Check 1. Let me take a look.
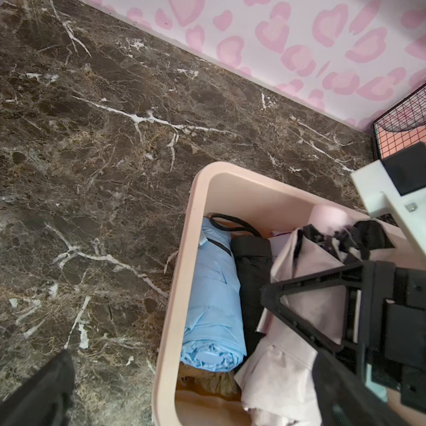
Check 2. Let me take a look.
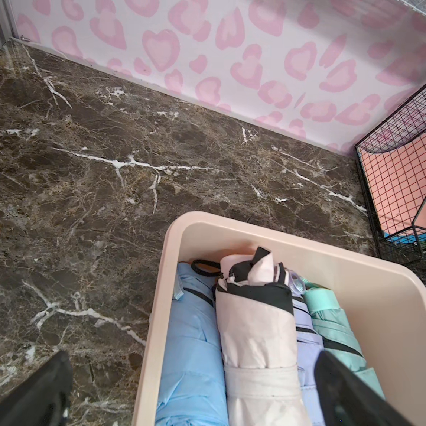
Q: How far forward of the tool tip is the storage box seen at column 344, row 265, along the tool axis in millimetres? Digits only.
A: 166
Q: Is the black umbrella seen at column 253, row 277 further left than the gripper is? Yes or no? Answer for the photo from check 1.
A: no
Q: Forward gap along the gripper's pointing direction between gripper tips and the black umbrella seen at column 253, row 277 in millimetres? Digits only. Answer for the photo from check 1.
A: 150
